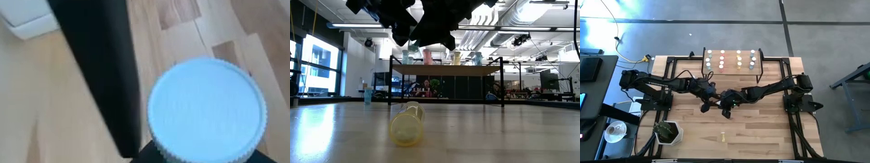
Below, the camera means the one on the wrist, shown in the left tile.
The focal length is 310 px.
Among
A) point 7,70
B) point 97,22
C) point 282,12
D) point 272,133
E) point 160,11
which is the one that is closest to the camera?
point 97,22

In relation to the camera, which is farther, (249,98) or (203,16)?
(203,16)

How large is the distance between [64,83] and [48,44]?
64 mm

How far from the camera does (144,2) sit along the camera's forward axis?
354 mm

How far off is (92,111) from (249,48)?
16.1 cm

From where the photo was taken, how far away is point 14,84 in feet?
1.20

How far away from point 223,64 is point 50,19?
1.080 ft

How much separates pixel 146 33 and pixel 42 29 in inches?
5.18

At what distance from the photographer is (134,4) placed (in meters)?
0.36

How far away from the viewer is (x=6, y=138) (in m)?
0.33

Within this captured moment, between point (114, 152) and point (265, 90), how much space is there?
0.14 metres

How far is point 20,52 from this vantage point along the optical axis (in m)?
0.39

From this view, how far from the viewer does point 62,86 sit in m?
0.34

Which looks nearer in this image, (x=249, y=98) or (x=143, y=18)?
(x=249, y=98)

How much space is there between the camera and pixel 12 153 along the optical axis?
1.048ft

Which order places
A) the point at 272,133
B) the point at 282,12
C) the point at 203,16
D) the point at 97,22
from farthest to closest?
the point at 203,16
the point at 282,12
the point at 272,133
the point at 97,22

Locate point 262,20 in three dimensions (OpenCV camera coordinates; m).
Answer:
(0.111, -0.057, 0.289)

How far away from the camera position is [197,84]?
2.74 inches

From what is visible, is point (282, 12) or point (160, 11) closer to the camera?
point (282, 12)

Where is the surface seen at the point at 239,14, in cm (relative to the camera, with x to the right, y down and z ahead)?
(9.2, -6.4, 30.1)

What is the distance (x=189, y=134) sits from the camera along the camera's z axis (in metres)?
0.06

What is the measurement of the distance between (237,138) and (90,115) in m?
0.26

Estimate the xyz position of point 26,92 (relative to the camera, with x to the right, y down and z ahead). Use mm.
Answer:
(-129, 13, 352)
